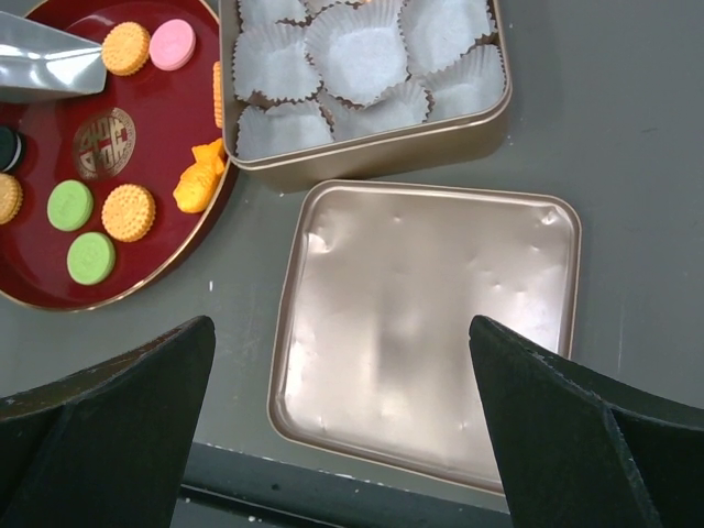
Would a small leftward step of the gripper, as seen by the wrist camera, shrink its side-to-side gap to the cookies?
Yes.
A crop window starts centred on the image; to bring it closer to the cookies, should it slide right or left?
Left.
